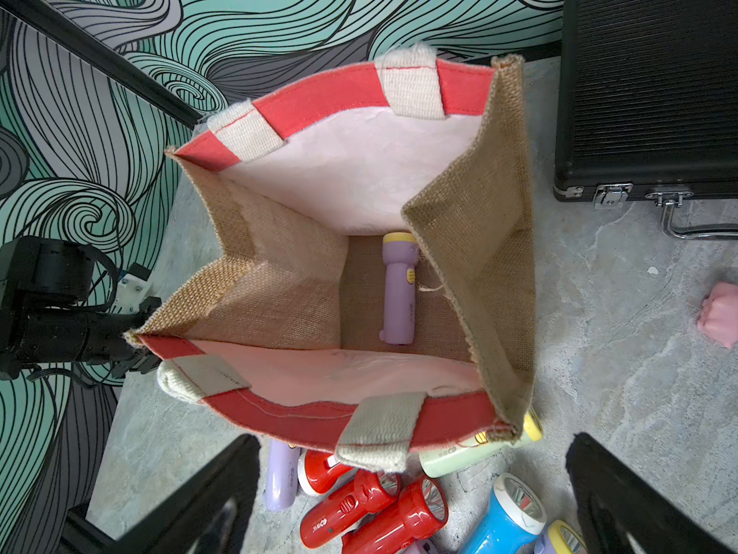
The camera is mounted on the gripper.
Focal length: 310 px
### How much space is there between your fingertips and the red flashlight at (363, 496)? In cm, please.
Roughly 28.7 centimeters.

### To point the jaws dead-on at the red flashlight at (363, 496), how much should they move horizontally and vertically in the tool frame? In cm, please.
4.5 centimeters left, 25.1 centimeters down.

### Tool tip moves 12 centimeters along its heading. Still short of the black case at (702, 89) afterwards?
Yes.

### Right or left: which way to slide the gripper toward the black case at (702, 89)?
Right.

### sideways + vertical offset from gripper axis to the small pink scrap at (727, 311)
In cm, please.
26.4 centimeters right, 5.2 centimeters down.

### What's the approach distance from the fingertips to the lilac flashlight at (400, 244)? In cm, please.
Roughly 28.9 centimeters.

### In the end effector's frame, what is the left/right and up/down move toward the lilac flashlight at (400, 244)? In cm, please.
0.8 centimeters left, 4.9 centimeters down.

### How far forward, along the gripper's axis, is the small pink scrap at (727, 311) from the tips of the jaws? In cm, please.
Roughly 15.7 centimeters.

